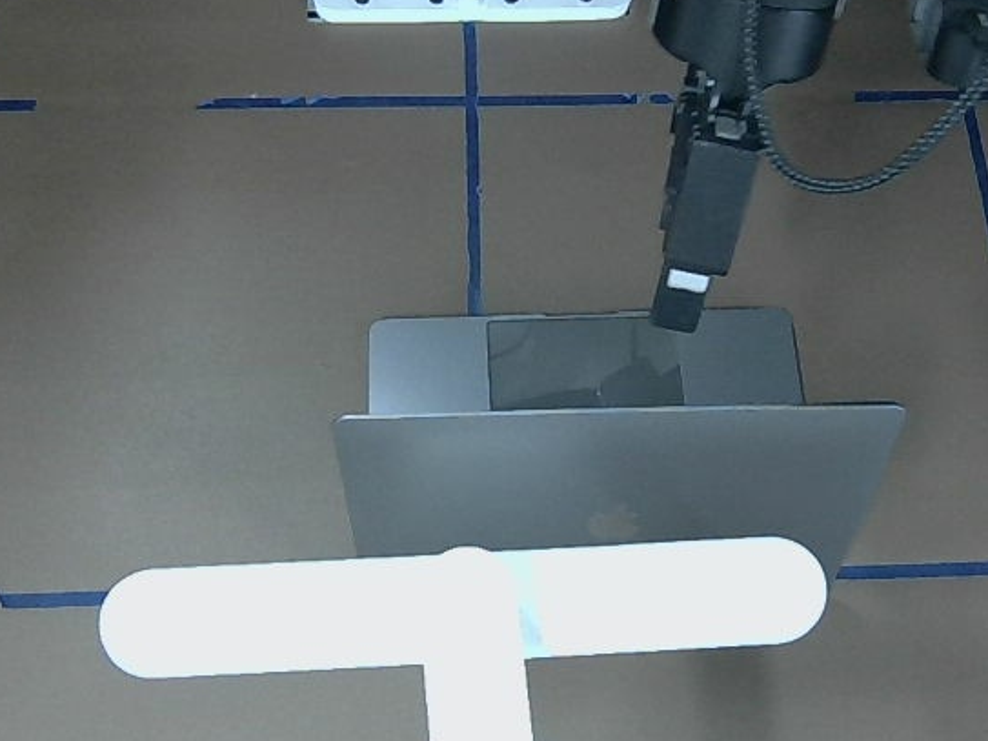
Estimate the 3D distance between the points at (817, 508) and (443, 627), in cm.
33.4
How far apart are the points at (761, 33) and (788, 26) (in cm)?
1.1
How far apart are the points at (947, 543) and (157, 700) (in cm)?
53.2
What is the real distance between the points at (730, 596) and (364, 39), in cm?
69.6
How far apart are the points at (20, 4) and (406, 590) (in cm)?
77.3
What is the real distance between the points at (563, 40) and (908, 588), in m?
0.516
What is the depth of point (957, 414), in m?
0.903
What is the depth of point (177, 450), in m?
0.865
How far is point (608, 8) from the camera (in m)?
1.030
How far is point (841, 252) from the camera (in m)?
0.959
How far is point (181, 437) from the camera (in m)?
0.872
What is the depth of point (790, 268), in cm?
95.2
